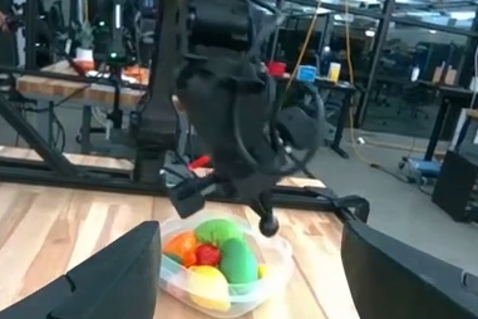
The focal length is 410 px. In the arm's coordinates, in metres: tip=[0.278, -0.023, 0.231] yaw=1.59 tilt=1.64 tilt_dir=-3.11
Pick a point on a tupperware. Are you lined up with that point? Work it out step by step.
Tupperware: pixel (220, 263)
Where the gripper would land if it went straight down: below the picture
Error right in the picture ≈ 0.014 m
Error up in the picture ≈ 0.330 m
Picture right, in the arm's axes = (cos(yaw), sin(yaw)) = (cos(1.59), sin(1.59)) = (-0.019, 1.000)
Picture up, in the arm's axes = (-sin(yaw), cos(yaw)) = (-1.000, -0.019)
Move = error right · picture right + error up · picture up = 0.014 · (-0.019, 1.000) + 0.330 · (-1.000, -0.019) = (-0.330, 0.008) m
Goal = tip + move = (0.278, -0.023) + (-0.330, 0.008) = (-0.052, -0.015) m
Length of the move = √((-0.330)² + 0.008²) = 0.330 m
Lined up (within 0.02 m)? 0.330 ≥ 0.02, so no
